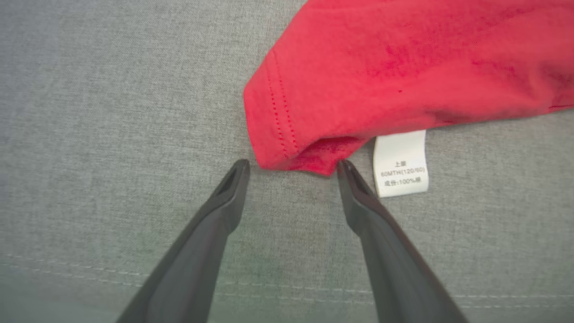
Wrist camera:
1. Measure how far the care label at <400, 163> and the spot at pixel <472, 200> are from each other. Answer in cm. Round it. Tell me briefly.
They're about 4 cm apart.
2. How far from the camera would you say the spot at pixel <163, 107> is? Answer in cm. Round it. Tell me briefly.
It's about 11 cm away.
3. More than 4 cm between the camera and the care label at <400, 163>? Write 1 for yes and 0 for no.
1
4. Need depth of the spot at pixel <472, 200> from the camera. Answer in cm. Round it. Tell me briefly.
About 11 cm from the camera.
5. From where this photo was taken, how far away is the spot at pixel <130, 87>? Answer in cm. Round it. Tell me briefly.
Somewhere near 11 cm.
6. What is the distance between the camera and the spot at pixel <344, 125>? Answer in cm. Round it. Tell me briefly.
Around 10 cm.
7. Say the depth of the spot at pixel <54, 226>. Answer in cm. Round it. Tell me briefly.
That's 10 cm.
8. What's the length of the vector from the spot at pixel <130, 87> to the spot at pixel <54, 226>? Answer in cm. Round it. Tell me briefly.
Just about 8 cm.
